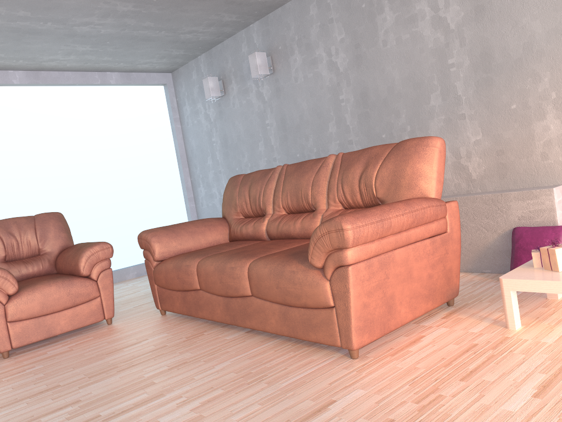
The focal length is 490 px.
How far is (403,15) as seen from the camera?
11.9 feet

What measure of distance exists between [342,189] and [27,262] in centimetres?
256

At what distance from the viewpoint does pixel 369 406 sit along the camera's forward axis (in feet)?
5.71

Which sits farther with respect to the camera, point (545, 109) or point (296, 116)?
point (296, 116)

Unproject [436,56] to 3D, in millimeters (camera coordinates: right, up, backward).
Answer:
(1115, 1107, -3500)

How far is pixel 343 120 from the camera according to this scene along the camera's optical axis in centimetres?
425

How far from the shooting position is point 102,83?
5.75 meters

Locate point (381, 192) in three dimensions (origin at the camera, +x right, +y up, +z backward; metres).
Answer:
(0.57, 0.10, -2.76)

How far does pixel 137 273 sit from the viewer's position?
5.87 meters

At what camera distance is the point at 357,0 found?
3936mm

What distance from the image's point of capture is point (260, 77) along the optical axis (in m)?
4.90

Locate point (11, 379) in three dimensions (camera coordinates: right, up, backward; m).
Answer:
(-1.52, -0.95, -2.75)

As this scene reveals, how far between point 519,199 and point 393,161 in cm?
95

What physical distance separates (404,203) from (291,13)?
2856 millimetres

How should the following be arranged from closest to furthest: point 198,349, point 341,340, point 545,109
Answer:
point 341,340 → point 198,349 → point 545,109

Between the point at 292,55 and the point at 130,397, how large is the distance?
3.42 m

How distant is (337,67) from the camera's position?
4208 mm

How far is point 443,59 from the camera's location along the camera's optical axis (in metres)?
3.46

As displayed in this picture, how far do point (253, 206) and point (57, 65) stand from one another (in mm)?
3052

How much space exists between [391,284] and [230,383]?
86 cm

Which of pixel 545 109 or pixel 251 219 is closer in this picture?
pixel 545 109

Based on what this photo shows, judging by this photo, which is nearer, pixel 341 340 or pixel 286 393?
pixel 286 393

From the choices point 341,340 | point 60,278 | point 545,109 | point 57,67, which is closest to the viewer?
point 341,340
